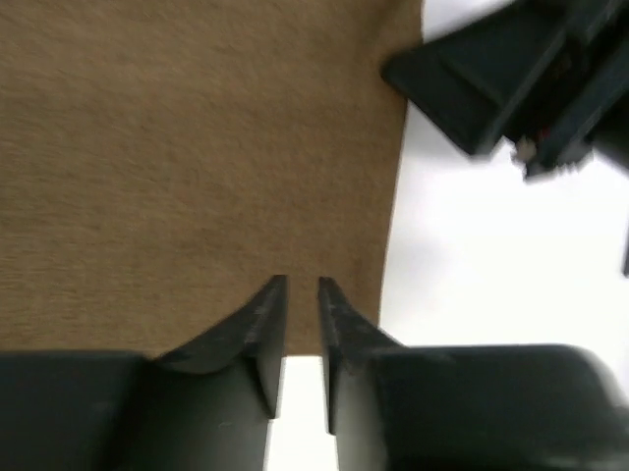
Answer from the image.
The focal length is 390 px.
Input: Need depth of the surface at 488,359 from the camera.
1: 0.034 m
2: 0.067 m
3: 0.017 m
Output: 1
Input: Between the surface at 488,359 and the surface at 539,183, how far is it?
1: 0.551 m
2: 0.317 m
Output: 2
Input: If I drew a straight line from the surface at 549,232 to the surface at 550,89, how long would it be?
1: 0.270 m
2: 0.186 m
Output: 2
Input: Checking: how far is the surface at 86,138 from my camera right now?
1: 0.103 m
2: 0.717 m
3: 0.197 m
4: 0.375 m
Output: 3
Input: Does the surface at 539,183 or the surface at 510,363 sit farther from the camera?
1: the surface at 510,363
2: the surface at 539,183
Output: 2
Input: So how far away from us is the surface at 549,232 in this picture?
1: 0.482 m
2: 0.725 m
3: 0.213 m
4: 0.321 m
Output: 4
